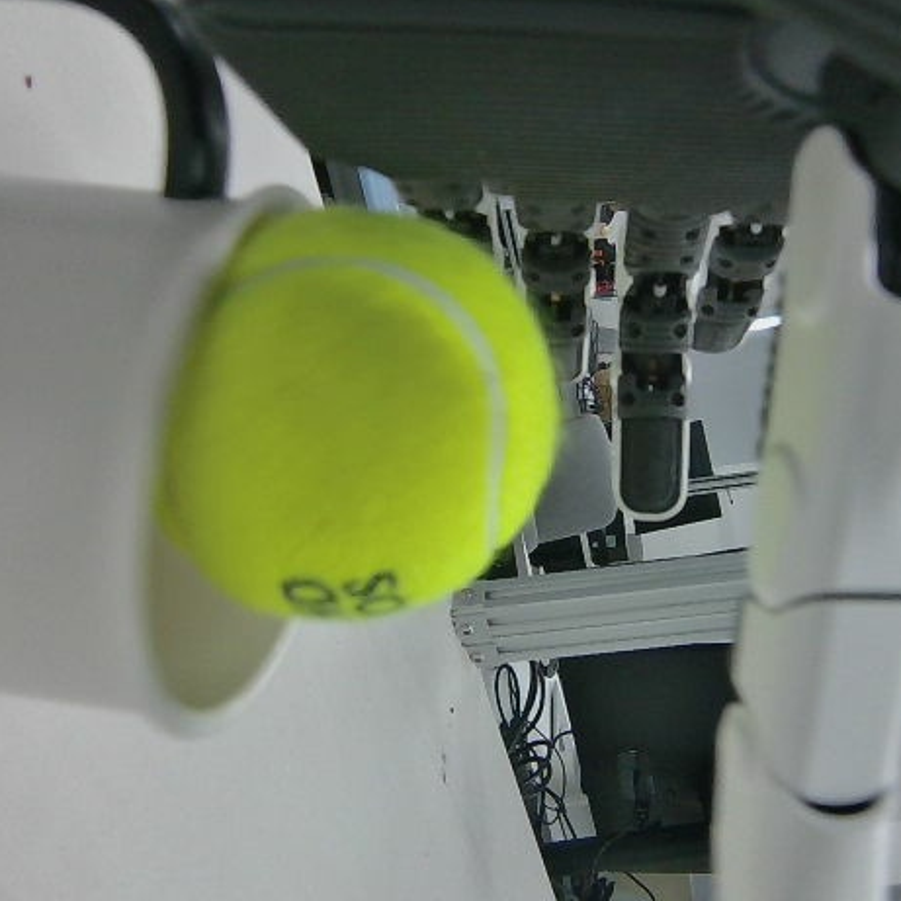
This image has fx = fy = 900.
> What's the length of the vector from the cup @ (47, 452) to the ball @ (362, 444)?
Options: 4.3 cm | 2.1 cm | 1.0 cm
4.3 cm
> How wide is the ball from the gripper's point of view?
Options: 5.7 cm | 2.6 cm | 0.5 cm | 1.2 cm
5.7 cm
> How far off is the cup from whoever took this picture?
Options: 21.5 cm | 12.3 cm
12.3 cm
